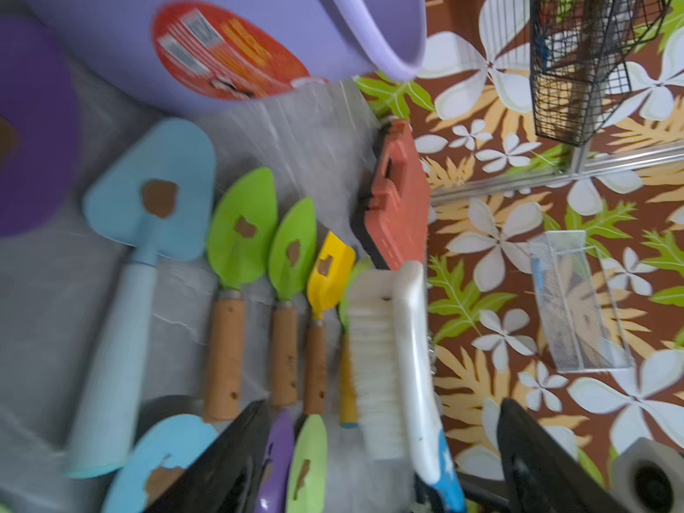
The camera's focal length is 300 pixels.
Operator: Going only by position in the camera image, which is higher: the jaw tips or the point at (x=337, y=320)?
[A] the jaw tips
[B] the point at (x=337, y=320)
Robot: [B]
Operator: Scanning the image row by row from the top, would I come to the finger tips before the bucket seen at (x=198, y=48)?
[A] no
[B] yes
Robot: [A]
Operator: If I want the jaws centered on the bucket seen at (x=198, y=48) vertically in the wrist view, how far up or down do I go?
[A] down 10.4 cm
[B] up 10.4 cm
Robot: [B]
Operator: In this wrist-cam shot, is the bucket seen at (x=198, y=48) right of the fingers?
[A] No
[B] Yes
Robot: [A]
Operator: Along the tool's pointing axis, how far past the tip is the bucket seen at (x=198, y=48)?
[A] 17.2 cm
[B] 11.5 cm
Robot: [B]
